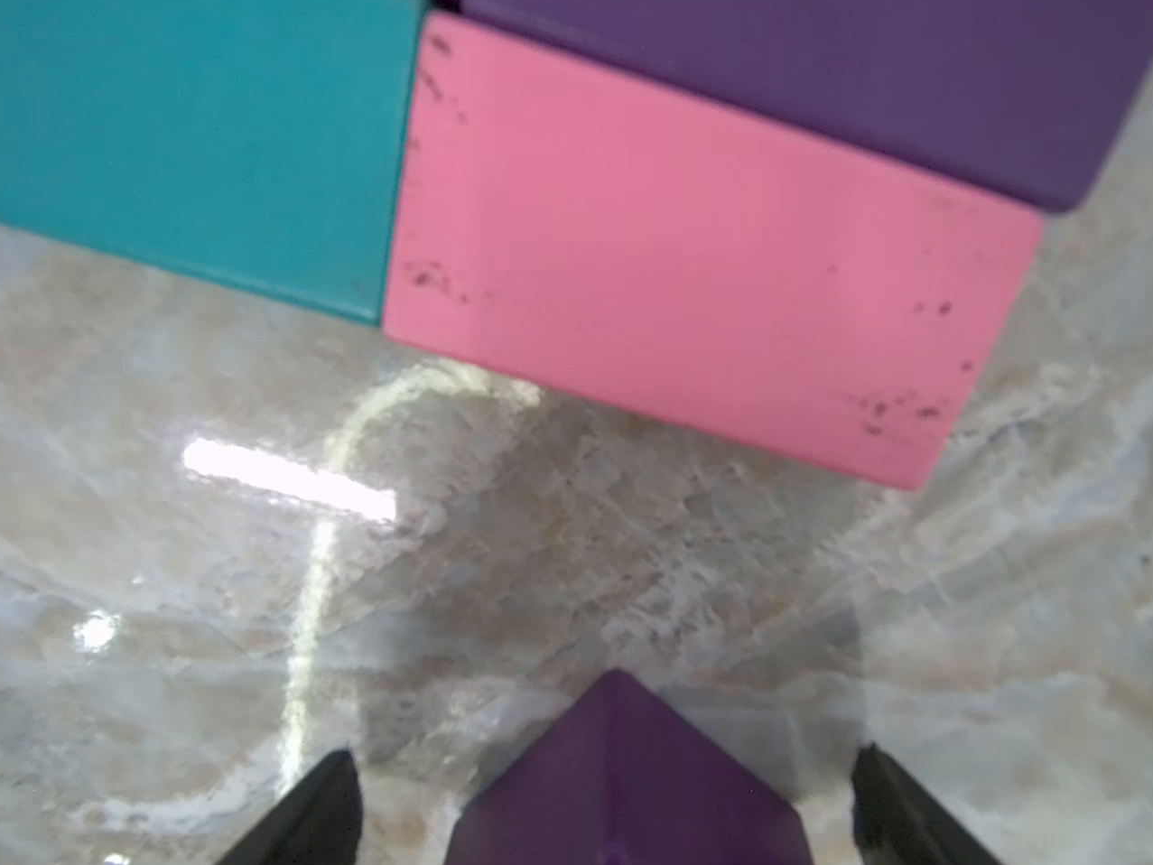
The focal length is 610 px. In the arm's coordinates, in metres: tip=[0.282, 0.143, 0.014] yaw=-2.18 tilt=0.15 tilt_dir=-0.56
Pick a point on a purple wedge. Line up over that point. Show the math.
Purple wedge: pixel (623, 841)
Going straight down, the gripper lands at: (619, 782)
Error right in the picture ~ 0.000 m
Error up in the picture ~ 0.016 m (measured parallel to the ground, though from here the point appears below the landing spot)
Picture right, in the arm's axes = (cos(yaw), sin(yaw)) = (cos(-2.18), sin(-2.18)) = (-0.572, -0.820)
Picture up, in the arm's axes = (-sin(yaw), cos(yaw)) = (0.820, -0.572)
Move = error right * picture right + error up * picture up = 0.000 * (-0.572, -0.820) + 0.016 * (0.820, -0.572) = (0.013, -0.009) m
Target = tip + move = (0.282, 0.143) + (0.013, -0.009) = (0.295, 0.134) m
Distance to move = sqrt(0.013**2 + (-0.009)**2) = 0.016 m
Lined up before the move (within 0.02 m)? 0.016 < 0.02, so yes
